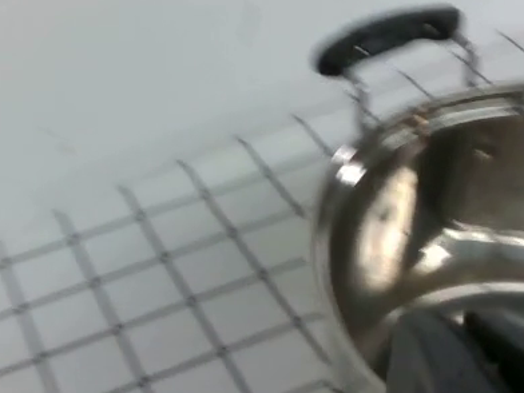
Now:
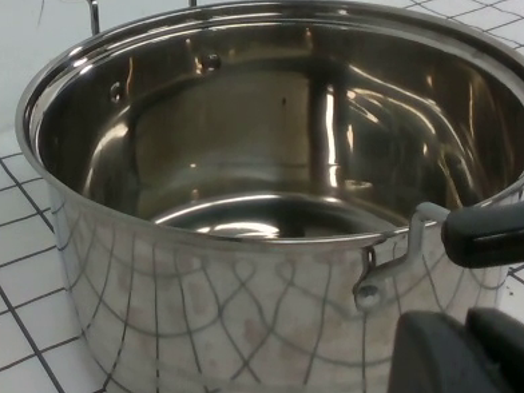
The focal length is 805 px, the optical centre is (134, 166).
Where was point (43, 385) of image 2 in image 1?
out of view
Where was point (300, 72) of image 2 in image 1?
out of view
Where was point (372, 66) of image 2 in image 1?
out of view
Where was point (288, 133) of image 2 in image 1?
out of view
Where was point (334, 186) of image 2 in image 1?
out of view
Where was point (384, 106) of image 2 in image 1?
out of view
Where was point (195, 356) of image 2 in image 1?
out of view
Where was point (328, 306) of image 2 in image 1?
out of view
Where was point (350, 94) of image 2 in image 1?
out of view
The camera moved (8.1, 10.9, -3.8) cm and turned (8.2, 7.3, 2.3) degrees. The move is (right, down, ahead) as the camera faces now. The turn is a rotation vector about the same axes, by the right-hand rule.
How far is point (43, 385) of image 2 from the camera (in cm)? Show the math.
Match in image 1: out of view, so can't triangulate
Estimated depth ≈ 41.0 cm
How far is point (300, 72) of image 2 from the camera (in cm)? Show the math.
Match in image 1: out of view, so can't triangulate
Estimated depth ≈ 45.6 cm
